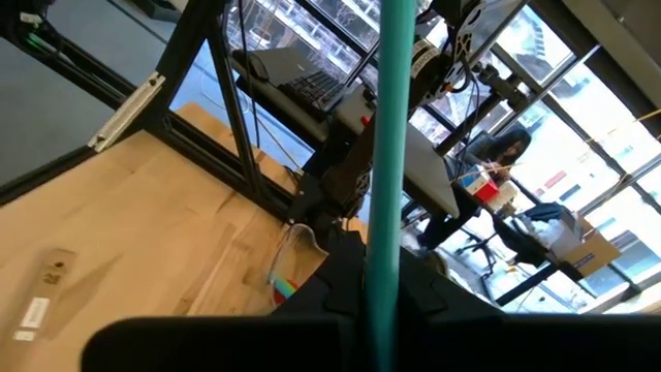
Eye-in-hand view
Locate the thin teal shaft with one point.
390,207
